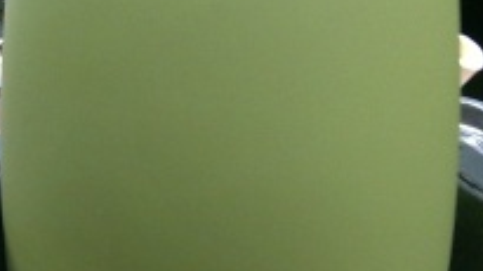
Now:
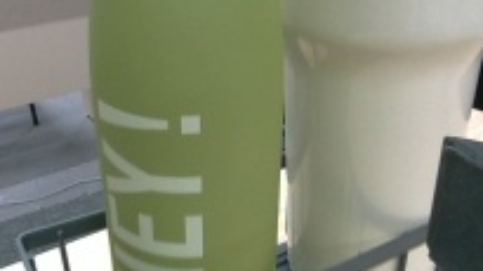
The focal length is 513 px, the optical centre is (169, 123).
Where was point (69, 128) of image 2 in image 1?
hidden
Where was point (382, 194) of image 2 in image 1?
out of view
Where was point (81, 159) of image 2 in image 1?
hidden
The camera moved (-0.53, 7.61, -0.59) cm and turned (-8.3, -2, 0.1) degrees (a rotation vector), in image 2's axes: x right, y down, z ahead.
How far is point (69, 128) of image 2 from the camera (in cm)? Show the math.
In image 1: hidden, so can't triangulate
Depth by eye ≈ 216.0 cm
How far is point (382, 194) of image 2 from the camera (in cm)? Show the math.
In image 1: out of view, so can't triangulate
Depth by eye ≈ 22.0 cm
